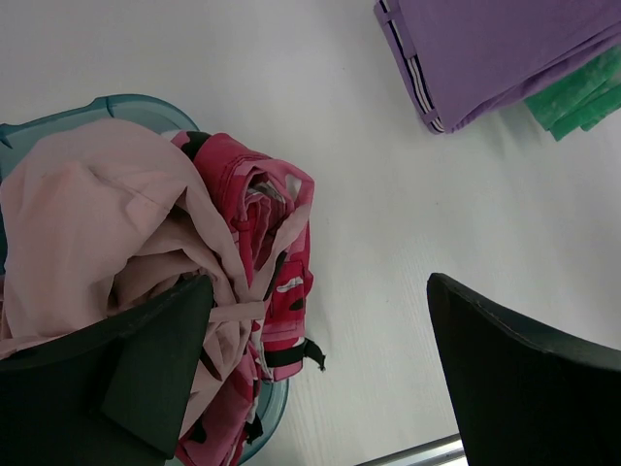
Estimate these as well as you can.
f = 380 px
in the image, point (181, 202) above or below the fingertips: above
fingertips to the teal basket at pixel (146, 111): 31.7 cm
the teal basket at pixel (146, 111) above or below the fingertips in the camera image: above
